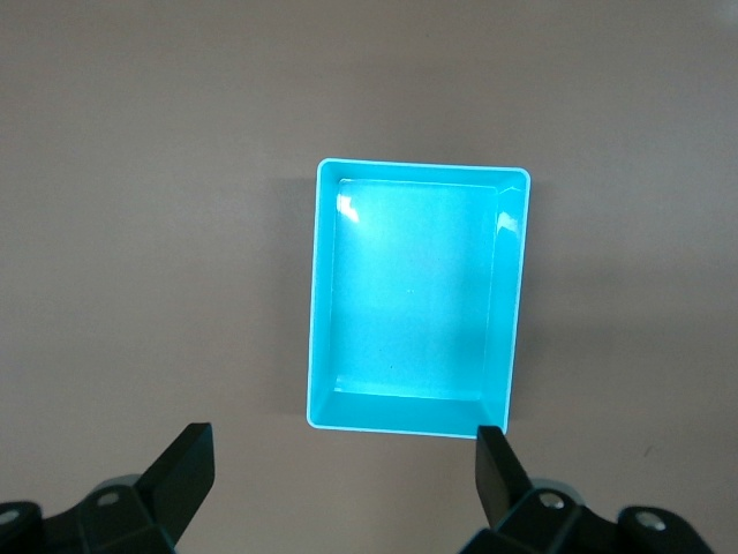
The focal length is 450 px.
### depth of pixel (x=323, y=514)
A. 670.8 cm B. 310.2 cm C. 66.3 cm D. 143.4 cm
C.

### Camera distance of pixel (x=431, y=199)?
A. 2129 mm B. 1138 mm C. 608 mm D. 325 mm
C.

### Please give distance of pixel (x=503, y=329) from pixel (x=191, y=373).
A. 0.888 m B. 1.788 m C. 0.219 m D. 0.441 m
D.

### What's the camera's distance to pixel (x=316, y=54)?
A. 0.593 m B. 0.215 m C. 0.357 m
A.

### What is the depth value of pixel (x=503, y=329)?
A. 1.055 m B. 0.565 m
B.

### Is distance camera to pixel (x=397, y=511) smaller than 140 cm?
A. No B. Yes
B.

